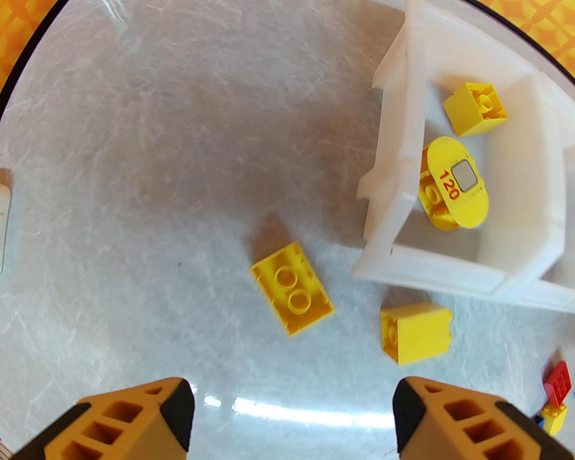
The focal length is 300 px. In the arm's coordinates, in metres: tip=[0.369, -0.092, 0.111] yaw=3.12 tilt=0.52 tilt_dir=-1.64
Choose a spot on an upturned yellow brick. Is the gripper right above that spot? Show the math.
Upturned yellow brick: pixel (292, 287)
Spot straight below the gripper: (265, 317)
Error right in the image ≈ 0.016 m
Error up in the image ≈ 0.022 m
Image right, in the arm's axes = (cos(yaw), sin(yaw)) = (cos(3.12), sin(3.12)) = (-1.000, 0.022)
Image up, in the arm's axes = (-sin(yaw), cos(yaw)) = (-0.022, -1.000)
Move = error right × image right + error up × image up = 0.016 × (-1.000, 0.022) + 0.022 × (-0.022, -1.000) = (-0.016, -0.022) m
Target = tip + move = (0.369, -0.092) + (-0.016, -0.022) = (0.353, -0.114) m
Distance to move = √((-0.016)² + (-0.022)²) = 0.027 m
Lined up (within 0.02 m)? 0.027 ≥ 0.02, so no
